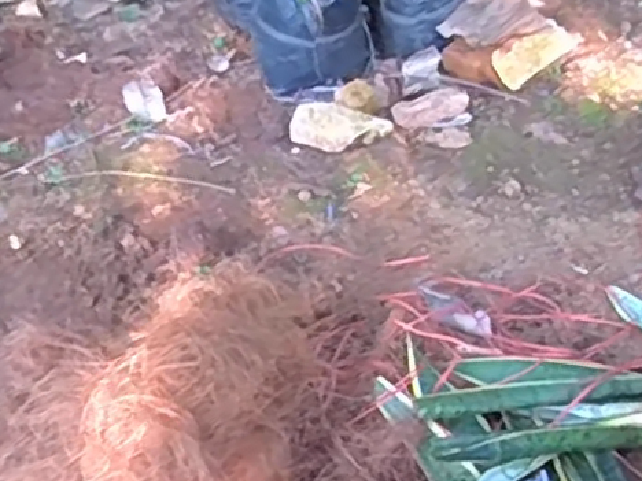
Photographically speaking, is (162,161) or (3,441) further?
(162,161)

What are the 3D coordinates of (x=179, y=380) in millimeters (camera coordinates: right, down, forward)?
(-120, 125, 766)

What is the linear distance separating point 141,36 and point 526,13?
0.725 m

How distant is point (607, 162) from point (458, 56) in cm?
30.5

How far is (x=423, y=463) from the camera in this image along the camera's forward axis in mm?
832

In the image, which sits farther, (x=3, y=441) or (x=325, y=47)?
(x=325, y=47)

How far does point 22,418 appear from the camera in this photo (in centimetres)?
87.1

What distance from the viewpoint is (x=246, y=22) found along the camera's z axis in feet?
4.790

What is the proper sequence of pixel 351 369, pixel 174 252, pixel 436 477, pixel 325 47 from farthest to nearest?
pixel 325 47
pixel 174 252
pixel 351 369
pixel 436 477

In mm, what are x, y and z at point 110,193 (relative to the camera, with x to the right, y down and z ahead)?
(-304, -66, 1339)

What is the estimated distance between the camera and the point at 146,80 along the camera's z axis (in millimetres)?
1524

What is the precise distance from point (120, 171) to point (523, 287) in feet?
2.222

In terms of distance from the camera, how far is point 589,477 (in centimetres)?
78.6

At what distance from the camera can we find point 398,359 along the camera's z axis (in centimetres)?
90.2

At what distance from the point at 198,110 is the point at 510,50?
516mm

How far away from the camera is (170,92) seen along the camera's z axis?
1488 mm

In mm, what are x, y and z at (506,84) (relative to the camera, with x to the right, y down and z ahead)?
(300, -248, 1328)

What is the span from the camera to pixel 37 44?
65.90 inches

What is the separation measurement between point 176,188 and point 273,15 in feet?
1.032

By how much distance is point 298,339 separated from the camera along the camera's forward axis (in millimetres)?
948

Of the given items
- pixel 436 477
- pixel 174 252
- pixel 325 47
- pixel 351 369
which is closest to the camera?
pixel 436 477

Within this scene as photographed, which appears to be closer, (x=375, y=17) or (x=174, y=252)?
(x=174, y=252)

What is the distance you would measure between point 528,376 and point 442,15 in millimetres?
706
